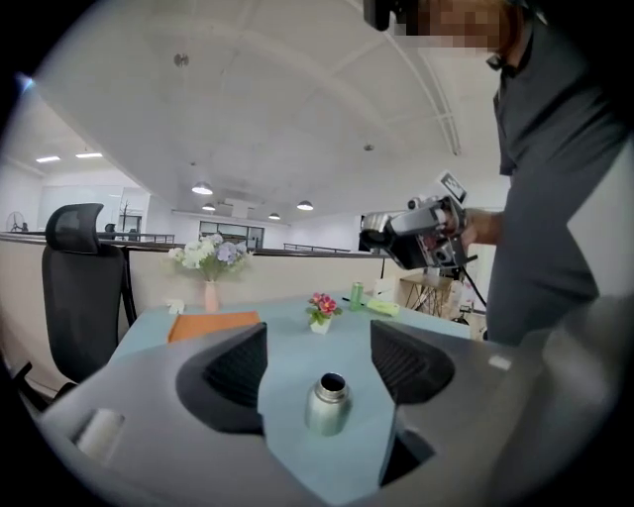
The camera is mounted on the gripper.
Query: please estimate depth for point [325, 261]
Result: 0.956 metres
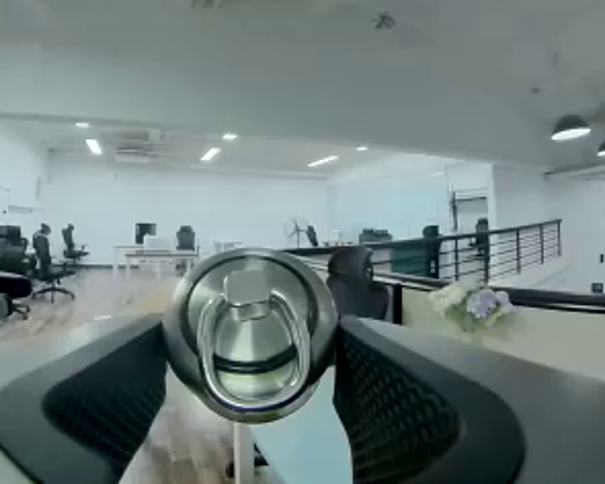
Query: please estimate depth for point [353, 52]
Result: 3.013 metres
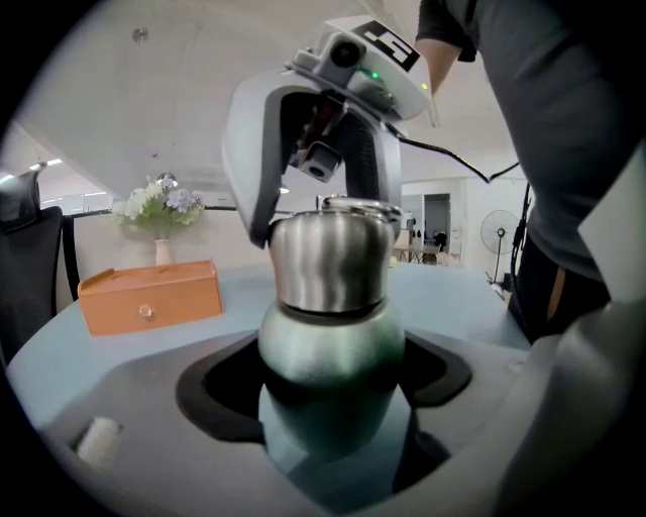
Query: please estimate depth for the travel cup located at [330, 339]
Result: 0.063 metres
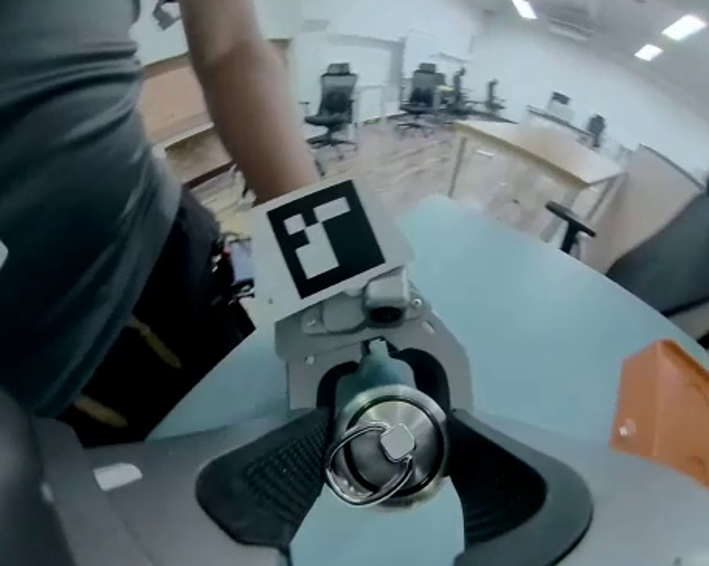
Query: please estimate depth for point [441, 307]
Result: 0.283 metres
